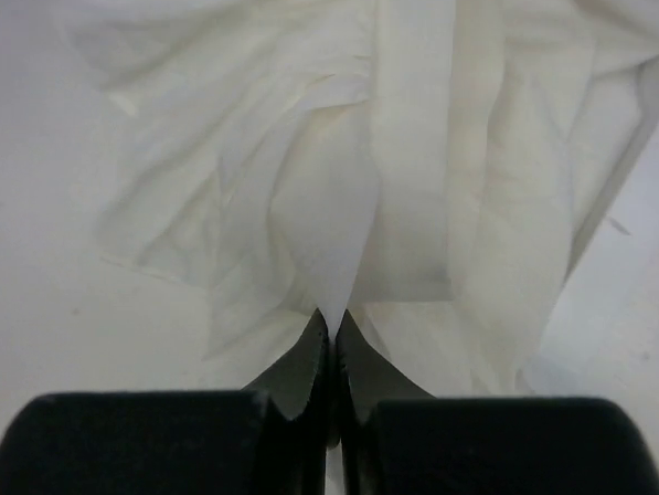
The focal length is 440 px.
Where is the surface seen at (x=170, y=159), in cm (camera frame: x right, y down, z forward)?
(-9.5, -5.2, 26.1)

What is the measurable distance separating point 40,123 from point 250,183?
6.25 inches

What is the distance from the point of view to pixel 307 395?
7.7cm

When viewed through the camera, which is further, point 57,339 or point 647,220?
point 57,339

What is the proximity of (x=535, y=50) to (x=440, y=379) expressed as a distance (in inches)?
6.83

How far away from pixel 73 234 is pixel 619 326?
0.33 meters

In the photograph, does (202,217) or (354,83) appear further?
(202,217)

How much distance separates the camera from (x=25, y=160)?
288 mm

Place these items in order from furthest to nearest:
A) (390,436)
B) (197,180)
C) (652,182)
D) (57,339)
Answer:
(57,339) > (197,180) > (652,182) > (390,436)

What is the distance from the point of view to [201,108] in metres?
0.25

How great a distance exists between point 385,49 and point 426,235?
0.299 feet

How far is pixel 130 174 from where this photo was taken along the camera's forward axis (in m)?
0.27

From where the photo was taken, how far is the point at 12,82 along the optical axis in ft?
0.95

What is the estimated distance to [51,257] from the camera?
28.5cm

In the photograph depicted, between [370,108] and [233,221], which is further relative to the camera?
[233,221]

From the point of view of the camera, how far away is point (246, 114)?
245mm

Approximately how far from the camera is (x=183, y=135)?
0.840 ft

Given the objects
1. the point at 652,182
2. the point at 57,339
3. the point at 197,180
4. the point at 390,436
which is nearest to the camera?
the point at 390,436

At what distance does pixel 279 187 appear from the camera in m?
0.23

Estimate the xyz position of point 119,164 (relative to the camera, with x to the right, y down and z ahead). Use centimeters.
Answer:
(-13.1, -5.2, 27.4)

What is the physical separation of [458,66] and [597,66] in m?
0.07

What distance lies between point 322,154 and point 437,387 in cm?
13.3

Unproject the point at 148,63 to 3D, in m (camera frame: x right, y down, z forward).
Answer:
(-0.108, -0.110, 0.262)
